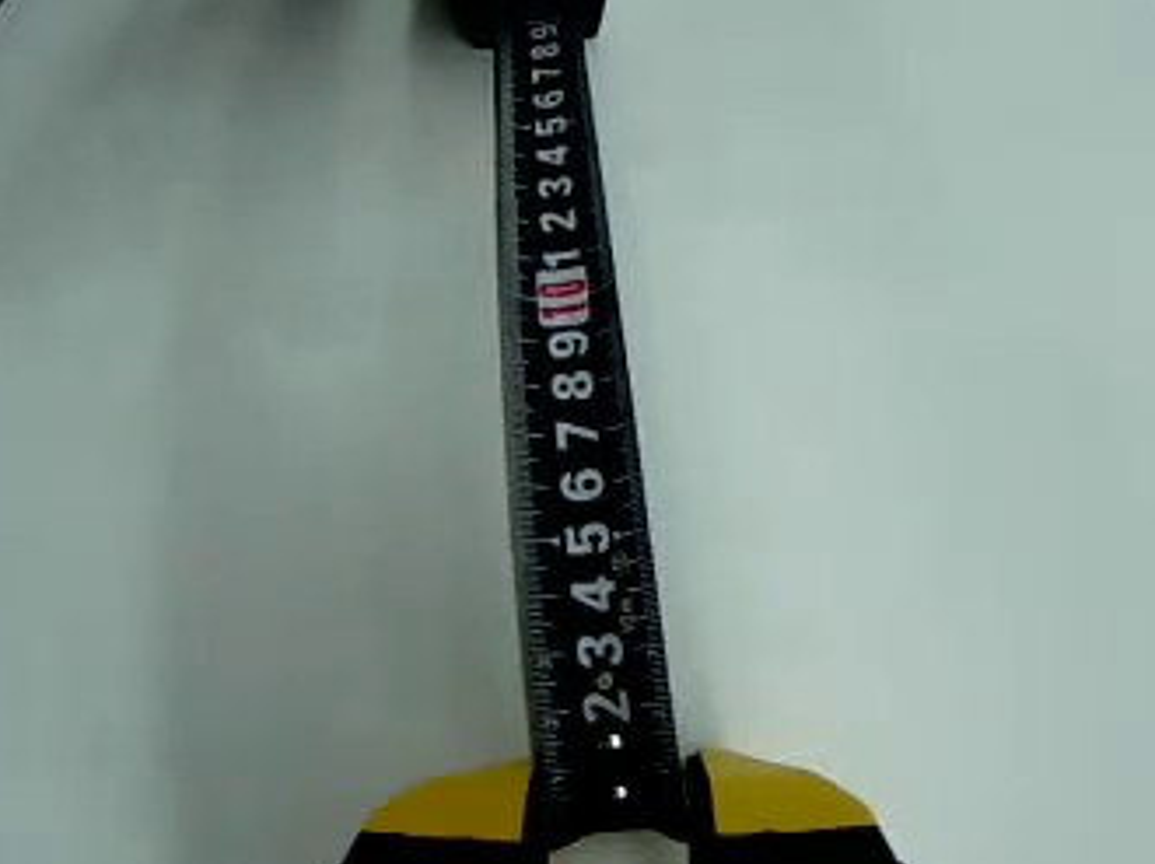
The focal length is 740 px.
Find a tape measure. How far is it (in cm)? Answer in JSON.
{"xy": [593, 648], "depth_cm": 11.8}
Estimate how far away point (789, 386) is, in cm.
15.5
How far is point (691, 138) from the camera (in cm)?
18.1
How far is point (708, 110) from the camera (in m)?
0.18
